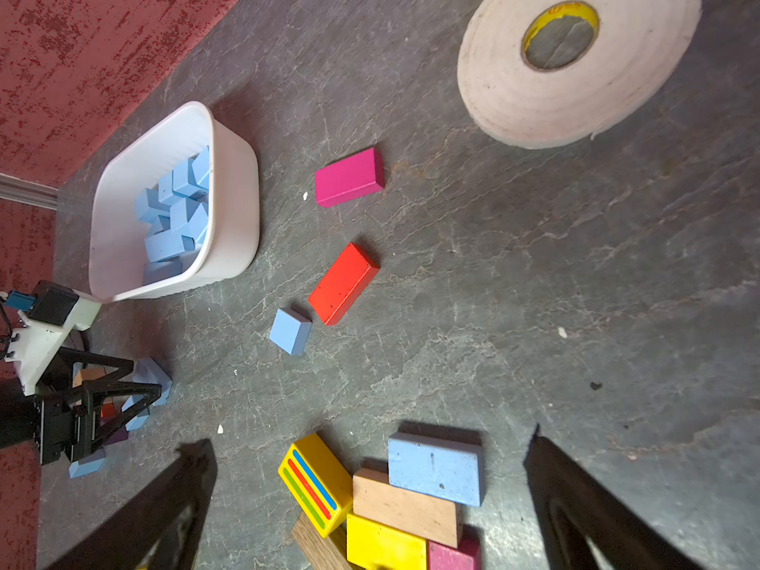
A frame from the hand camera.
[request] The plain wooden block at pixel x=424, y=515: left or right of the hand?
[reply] right
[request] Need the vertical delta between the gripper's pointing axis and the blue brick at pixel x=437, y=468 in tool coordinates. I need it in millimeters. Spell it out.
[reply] down: one hundred millimetres
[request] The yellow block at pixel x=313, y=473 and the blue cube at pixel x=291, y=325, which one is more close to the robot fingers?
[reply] the yellow block
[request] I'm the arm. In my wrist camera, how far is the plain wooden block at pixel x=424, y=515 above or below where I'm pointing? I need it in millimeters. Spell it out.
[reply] down: one hundred twenty-seven millimetres
